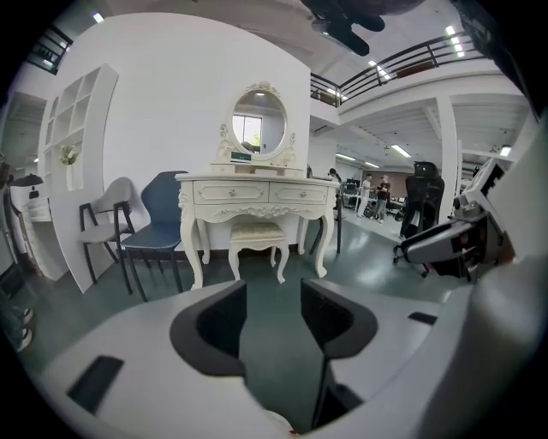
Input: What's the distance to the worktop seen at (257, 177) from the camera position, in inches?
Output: 24.5
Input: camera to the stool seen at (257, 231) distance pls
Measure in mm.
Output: 764
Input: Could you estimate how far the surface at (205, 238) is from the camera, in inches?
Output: 37.5
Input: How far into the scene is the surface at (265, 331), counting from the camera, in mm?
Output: 539
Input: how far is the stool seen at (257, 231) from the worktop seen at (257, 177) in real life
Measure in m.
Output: 0.321
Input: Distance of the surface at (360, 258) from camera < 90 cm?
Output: no
